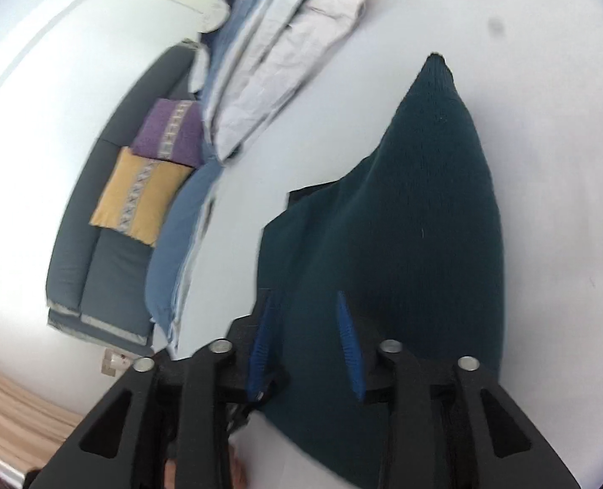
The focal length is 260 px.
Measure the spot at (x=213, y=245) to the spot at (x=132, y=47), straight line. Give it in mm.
2030 millimeters

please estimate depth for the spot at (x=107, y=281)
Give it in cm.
105.5 centimeters

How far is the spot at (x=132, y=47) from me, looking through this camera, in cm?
128.9 centimeters

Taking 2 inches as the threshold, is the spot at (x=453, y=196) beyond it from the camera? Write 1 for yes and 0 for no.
1

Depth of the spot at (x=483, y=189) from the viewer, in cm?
12.5 centimeters

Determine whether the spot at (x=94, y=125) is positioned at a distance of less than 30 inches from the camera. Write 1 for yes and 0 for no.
0

